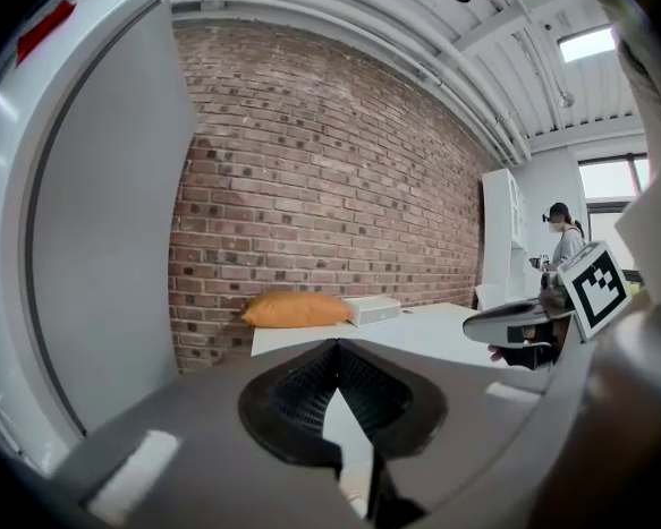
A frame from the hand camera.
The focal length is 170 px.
Which is further into the scene, point <231, 163> or point <293, 364>? -> Point <231, 163>.
Guess how far point <443, 330> is from the lens. -> 636 mm.
Which is farther out, point <443, 293> or point <307, 254>? -> Point <443, 293>.
Distance between point <443, 293> and point <231, 163> please -> 1518 mm.
How far would I have to move to get from point <443, 330> to point <307, 254> in a straight line? -> 682 mm.
